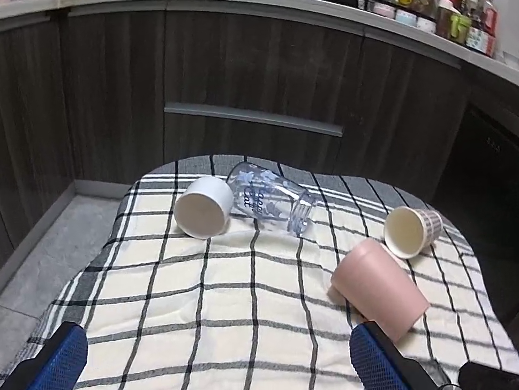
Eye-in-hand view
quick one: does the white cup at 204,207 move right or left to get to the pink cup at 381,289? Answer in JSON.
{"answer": "right"}
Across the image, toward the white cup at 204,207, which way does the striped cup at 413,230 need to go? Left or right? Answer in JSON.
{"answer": "left"}
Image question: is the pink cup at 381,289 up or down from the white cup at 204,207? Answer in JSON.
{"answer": "down"}
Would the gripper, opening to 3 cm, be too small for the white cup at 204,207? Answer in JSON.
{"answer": true}
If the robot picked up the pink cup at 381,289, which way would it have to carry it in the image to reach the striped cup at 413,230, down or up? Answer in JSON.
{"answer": "up"}
